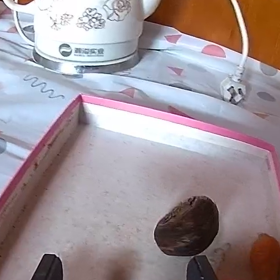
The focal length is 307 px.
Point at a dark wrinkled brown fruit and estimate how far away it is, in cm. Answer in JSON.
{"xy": [187, 225], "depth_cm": 16.5}
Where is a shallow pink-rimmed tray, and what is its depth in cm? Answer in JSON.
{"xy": [242, 198], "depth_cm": 24.5}
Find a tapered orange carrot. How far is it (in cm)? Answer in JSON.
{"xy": [267, 264], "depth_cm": 18.2}
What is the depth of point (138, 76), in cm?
37.9
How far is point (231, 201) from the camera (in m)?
0.240
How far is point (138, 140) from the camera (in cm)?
28.1
